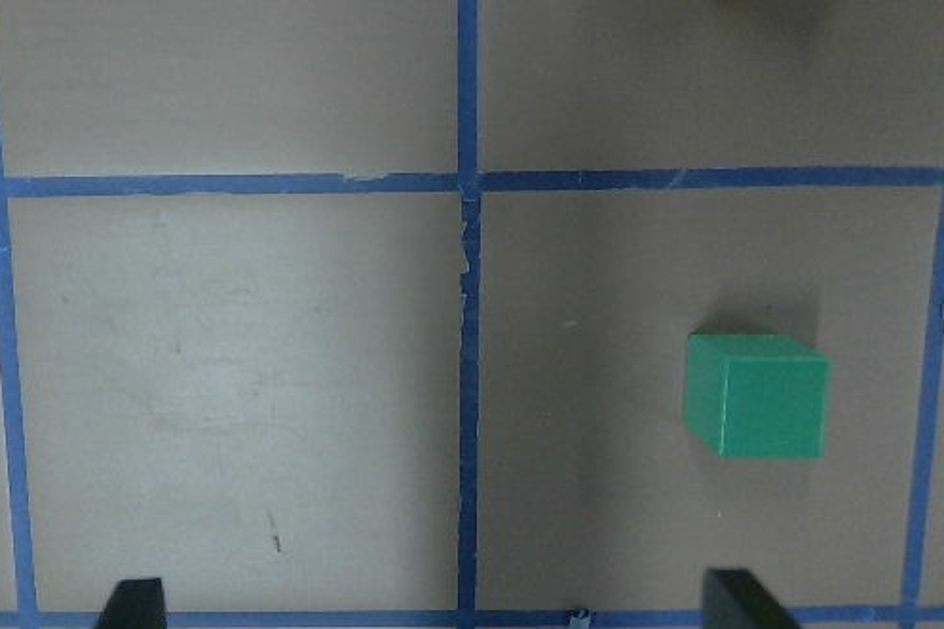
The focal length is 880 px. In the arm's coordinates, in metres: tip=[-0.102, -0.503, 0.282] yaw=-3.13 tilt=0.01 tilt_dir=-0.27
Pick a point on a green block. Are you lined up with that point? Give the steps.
Green block: pixel (756, 386)
Where the gripper would land: (390, 324)
Error right in the picture ≈ 0.167 m
Error up in the picture ≈ -0.023 m
Picture right, in the arm's axes = (cos(yaw), sin(yaw)) = (cos(-3.13), sin(-3.13)) = (-1.000, -0.012)
Picture up, in the arm's axes = (-sin(yaw), cos(yaw)) = (0.012, -1.000)
Move = error right * picture right + error up * picture up = 0.167 * (-1.000, -0.012) + (-0.023) * (0.012, -1.000) = (-0.167, 0.021) m
Goal = tip + move = (-0.102, -0.503) + (-0.167, 0.021) = (-0.269, -0.482) m
Length of the move = sqrt((-0.167)^2 + 0.021^2) = 0.168 m
Lined up (within 0.02 m)? 0.168 >= 0.02, so no
